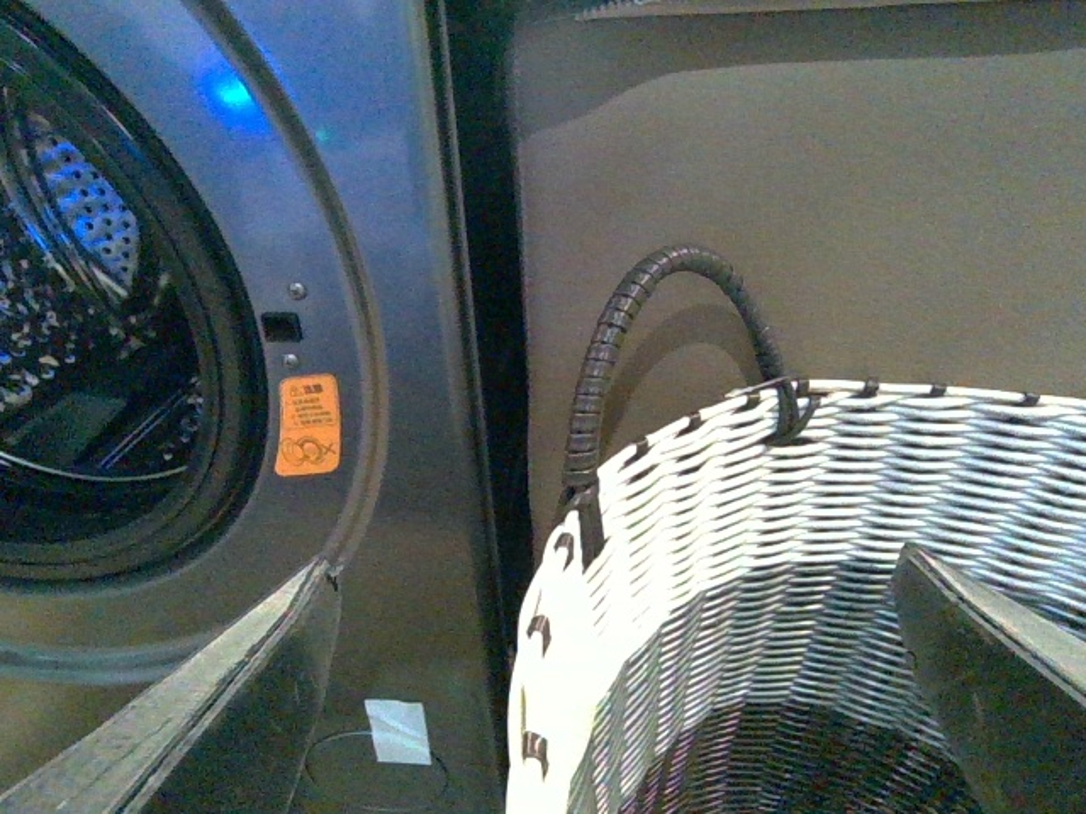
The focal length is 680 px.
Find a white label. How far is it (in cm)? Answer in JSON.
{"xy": [397, 721], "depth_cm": 46.8}
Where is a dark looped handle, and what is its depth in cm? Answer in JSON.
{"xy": [676, 258], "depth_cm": 26.8}
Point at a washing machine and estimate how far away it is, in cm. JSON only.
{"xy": [240, 368], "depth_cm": 34.9}
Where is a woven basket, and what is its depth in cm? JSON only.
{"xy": [715, 662], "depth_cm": 41.6}
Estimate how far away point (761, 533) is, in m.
0.370
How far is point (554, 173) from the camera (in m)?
0.307
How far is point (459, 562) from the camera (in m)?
0.391
